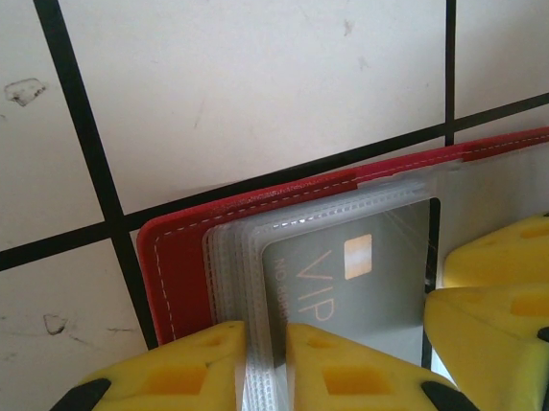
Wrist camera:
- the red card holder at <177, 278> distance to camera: 3 inches.
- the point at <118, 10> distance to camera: 3 inches.
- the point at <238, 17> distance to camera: 3 inches.
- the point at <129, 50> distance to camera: 3 inches.
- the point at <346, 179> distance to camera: 4 inches.
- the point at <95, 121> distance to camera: 3 inches.
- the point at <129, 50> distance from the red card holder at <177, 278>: 2 inches.
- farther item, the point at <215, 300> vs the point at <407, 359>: The point at <407, 359>.
